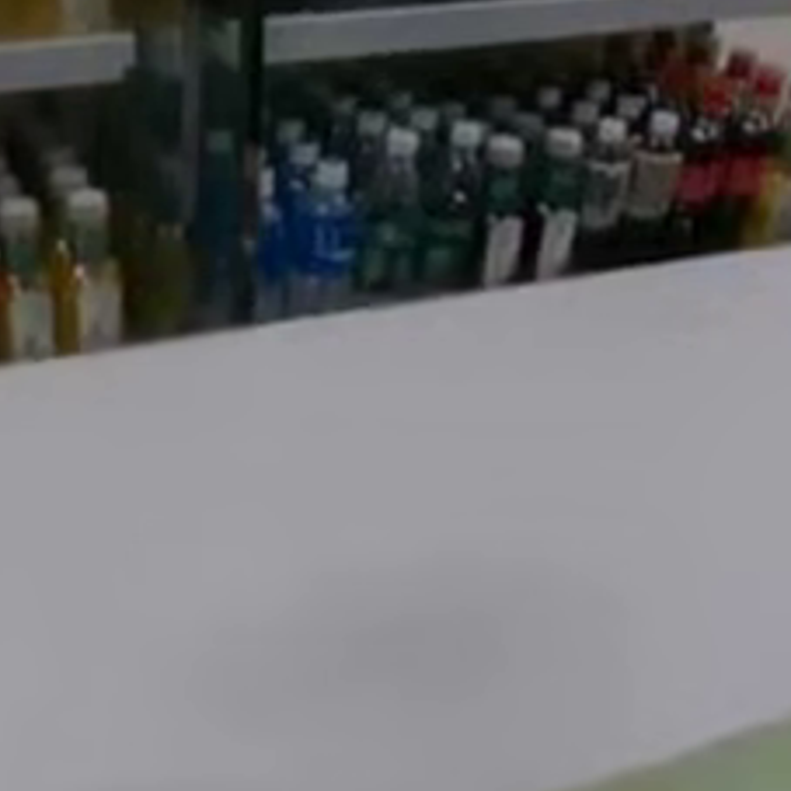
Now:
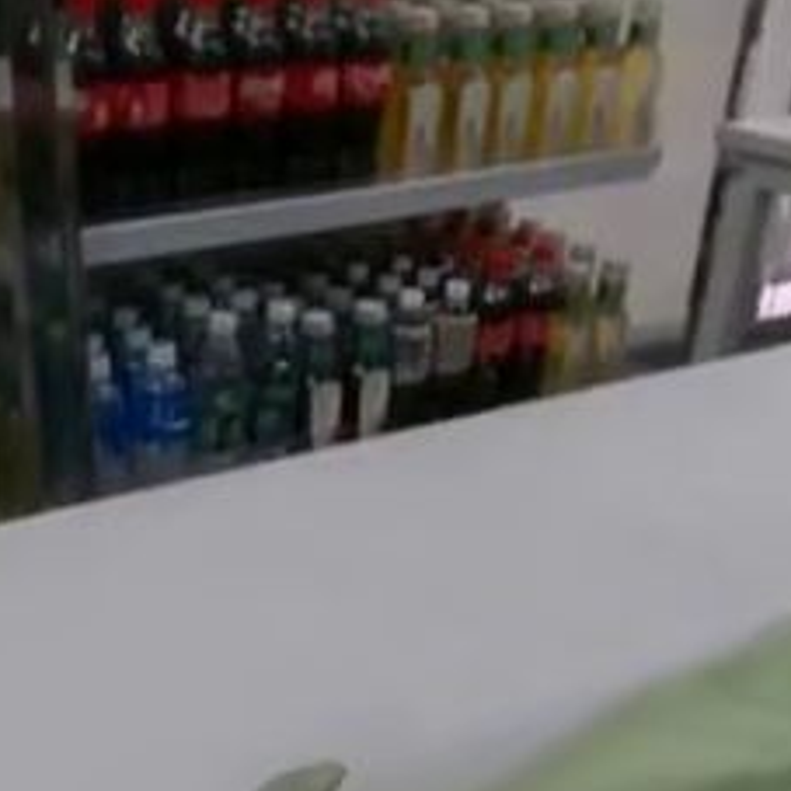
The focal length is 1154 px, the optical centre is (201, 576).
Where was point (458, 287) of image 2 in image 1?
[665, 120]
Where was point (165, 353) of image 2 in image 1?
[335, 173]
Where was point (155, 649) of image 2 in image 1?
[446, 506]
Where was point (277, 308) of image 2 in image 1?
[461, 130]
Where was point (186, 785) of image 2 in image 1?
[514, 688]
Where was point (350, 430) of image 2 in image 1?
[526, 272]
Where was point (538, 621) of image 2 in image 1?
out of view
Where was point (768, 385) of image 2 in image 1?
out of view
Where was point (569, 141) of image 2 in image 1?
out of view
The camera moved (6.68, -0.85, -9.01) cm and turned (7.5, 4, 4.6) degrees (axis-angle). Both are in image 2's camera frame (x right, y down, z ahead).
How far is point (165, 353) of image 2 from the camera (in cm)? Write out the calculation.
Same point in image 1: (335, 173)
Lens distortion: small
Without the rotation = (335, 173) rotated by (-7.5, -4, -4.6) degrees = (225, 332)
Shift in x = 225 - 165 = 60 px
Pixels from centre = 225 - 201 = 24 px
Depth = (focal length × move right - pixels from centre × move ahead) / shift = (1154 × 6.68 - 24 × (-9.01)) / 60 = (7708.72 - (-216.24)) / 60 = 7924.96 / 60 = 132.1 cm
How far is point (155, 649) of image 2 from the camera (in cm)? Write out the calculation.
Same point in image 1: (446, 506)
Lens distortion: small
Without the rotation = (446, 506) rotated by (-7.5, -4, -4.6) degrees = (363, 641)
Shift in x = 363 - 155 = 208 px
Pixels from centre = 363 - 201 = 162 px
Depth = (focal length × move right - pixels from centre × move ahead) / shift = (1154 × 6.68 - 162 × (-9.01)) / 208 = (7708.72 - (-1459.62)) / 208 = 9168.34 / 208 = 44.1 cm
